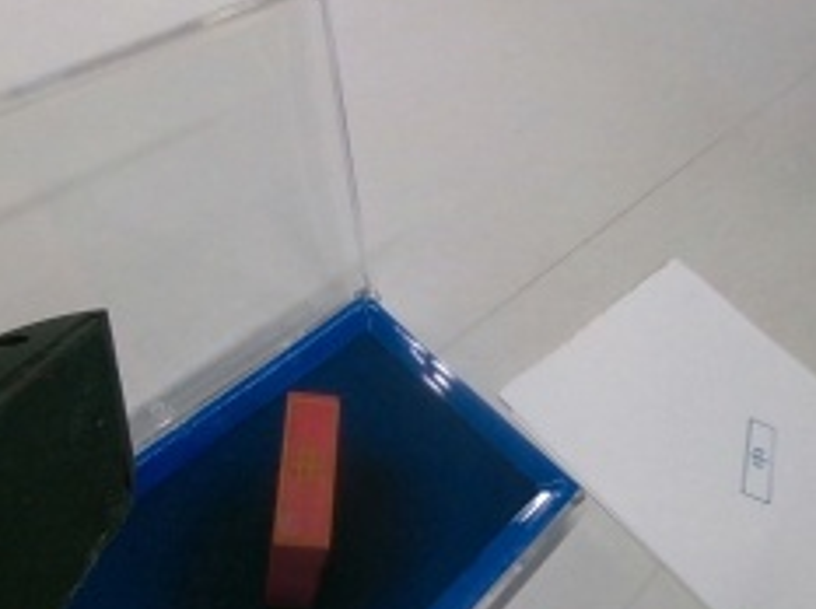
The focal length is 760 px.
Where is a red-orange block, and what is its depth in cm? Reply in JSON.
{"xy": [309, 498], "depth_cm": 14.3}
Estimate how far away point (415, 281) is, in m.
0.248
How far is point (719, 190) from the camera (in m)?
0.312
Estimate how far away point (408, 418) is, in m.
0.205
